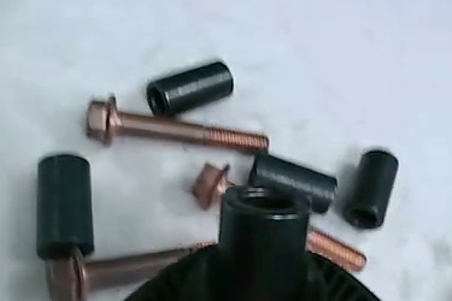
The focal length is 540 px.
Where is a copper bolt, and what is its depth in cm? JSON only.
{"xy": [74, 276], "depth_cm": 16.8}
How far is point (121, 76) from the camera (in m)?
0.230
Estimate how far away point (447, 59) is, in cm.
30.7
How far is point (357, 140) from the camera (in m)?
0.254
